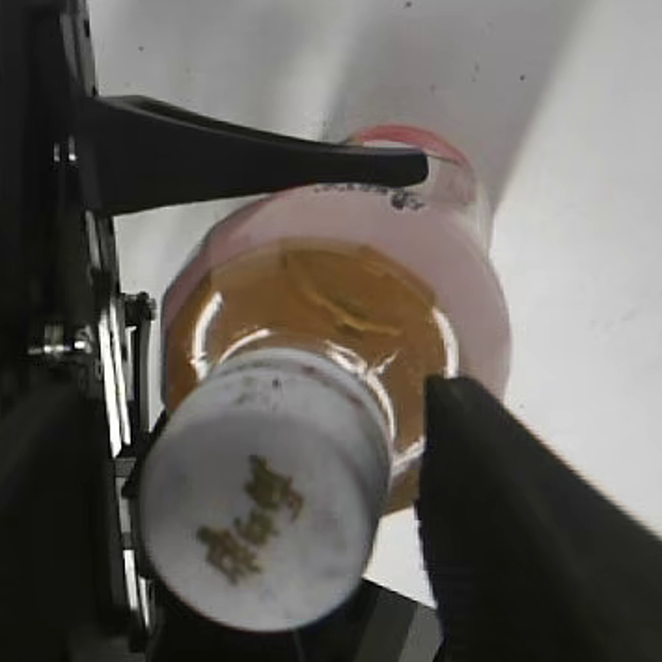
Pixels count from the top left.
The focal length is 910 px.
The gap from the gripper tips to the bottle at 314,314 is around 0.8 inches.
